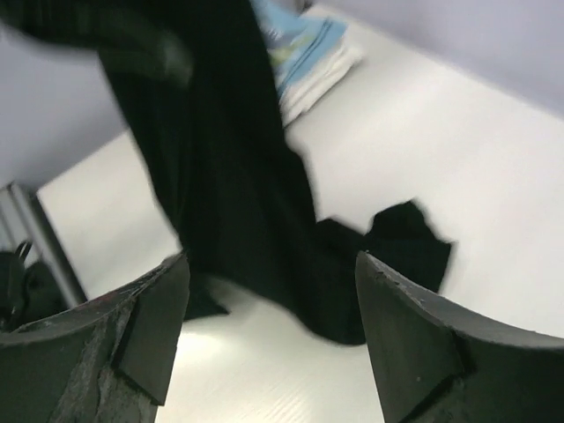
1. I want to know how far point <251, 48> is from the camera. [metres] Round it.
0.17 metres
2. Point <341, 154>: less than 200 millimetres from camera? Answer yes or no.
no
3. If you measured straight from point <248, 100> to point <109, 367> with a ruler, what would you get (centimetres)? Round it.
15 centimetres
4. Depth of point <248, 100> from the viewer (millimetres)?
189 millimetres
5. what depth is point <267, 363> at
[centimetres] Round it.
41 centimetres
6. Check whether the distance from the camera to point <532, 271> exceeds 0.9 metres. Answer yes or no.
no
